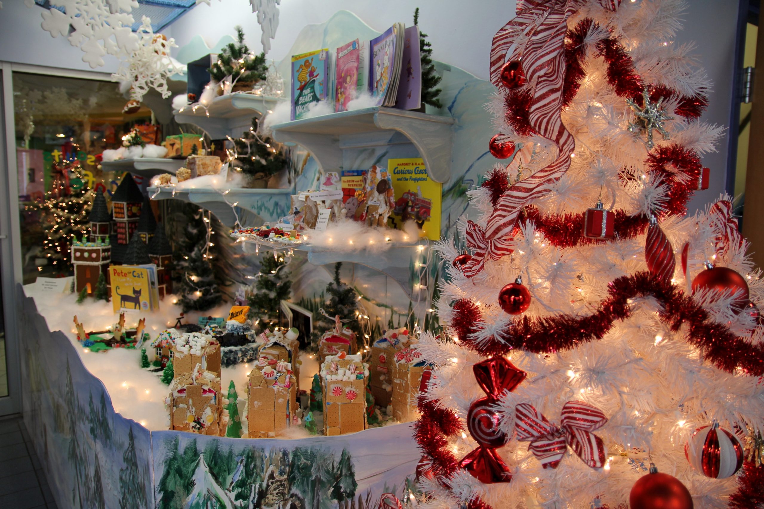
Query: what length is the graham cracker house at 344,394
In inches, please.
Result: Around 8.2 inches, longest side.
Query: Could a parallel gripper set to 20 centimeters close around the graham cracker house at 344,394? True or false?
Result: true
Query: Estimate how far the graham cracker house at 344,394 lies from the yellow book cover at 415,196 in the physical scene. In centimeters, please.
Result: ~61.8 centimeters
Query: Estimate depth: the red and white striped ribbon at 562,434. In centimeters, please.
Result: Depth: 111.9 centimeters.
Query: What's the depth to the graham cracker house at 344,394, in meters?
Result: Approximately 1.691 meters.
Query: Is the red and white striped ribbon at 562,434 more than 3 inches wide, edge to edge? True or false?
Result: true
